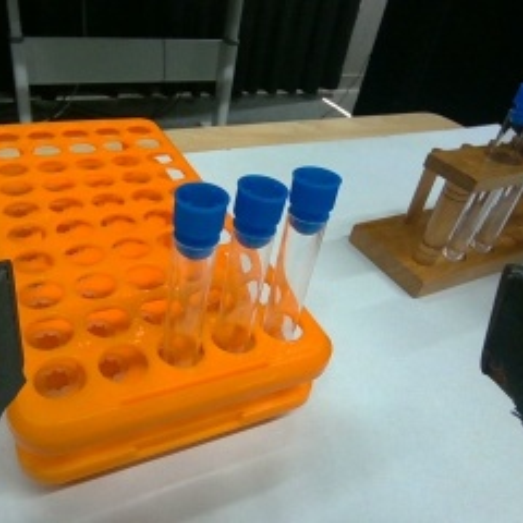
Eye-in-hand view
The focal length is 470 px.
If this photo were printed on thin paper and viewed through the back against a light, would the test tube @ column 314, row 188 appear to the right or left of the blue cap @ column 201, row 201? left
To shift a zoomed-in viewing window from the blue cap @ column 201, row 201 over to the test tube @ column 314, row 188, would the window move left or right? right
